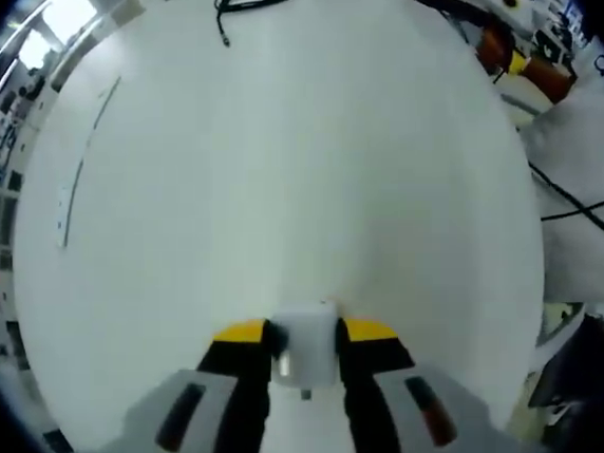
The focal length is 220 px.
### Is pixel column 446, row 240 at less than 9 cm from the camera? Answer in JSON.
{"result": false}

### Can you tell how far pixel column 163, row 352 is from the camera in centimetres? Answer in JSON.
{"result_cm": 14.2}

### Distance of pixel column 154, row 106 from camera < 30 cm? Answer in JSON.
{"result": true}

### Straight-line distance, pixel column 253, row 52 to pixel column 446, row 240 in centimetres? Answer in JSON.
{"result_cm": 26.9}

### Pixel column 148, row 205 is how far from pixel column 154, row 106 in centimetres? Answer in JSON.
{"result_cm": 12.8}

